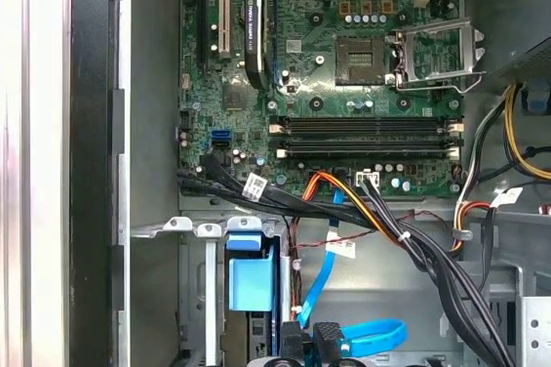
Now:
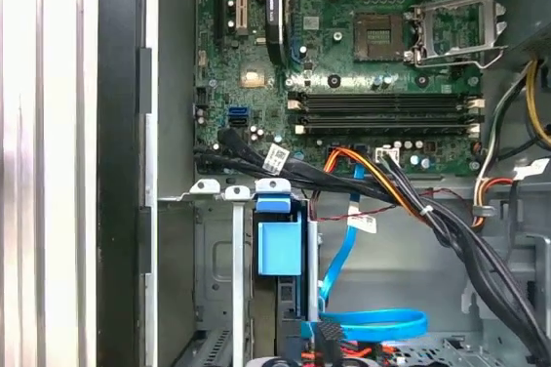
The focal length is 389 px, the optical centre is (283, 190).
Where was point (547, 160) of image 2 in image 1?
[521, 189]
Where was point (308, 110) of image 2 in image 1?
[290, 133]
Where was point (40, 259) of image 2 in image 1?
[26, 278]
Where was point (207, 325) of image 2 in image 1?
[191, 344]
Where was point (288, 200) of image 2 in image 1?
[258, 238]
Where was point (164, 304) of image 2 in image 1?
[144, 330]
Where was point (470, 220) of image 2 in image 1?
[450, 243]
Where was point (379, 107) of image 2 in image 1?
[361, 130]
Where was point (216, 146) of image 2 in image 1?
[198, 169]
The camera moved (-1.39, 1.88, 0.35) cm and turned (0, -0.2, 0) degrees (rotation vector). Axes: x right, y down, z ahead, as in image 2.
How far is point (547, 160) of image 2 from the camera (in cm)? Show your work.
In image 1: (521, 189)
Lens distortion: small
With the camera's turn undone = (521, 189) rotated by (0, 0.2, 0) degrees = (523, 189)
Disparity in y = 189 - 160 = 29 px
Pixels from centre = 189 - 190 = -1 px
Depth = (focal length · move down - pixels from centre · move ahead) / disparity = (389 · 1.88 - (-1) · 0.35) / 29 = (731.32 - (-0.35)) / 29 = 731.67 / 29 = 25.2 cm
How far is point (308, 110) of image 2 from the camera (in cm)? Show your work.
In image 1: (290, 133)
Lens distortion: small
With the camera's turn undone = (290, 133) rotated by (0, 0.2, 0) degrees = (291, 133)
Disparity in y = 133 - 110 = 23 px
Pixels from centre = 133 - 190 = -57 px
Depth = (focal length · move down - pixels from centre · move ahead) / disparity = (389 · 1.88 - (-57) · 0.35) / 23 = (731.32 - (-19.95)) / 23 = 751.27 / 23 = 32.7 cm
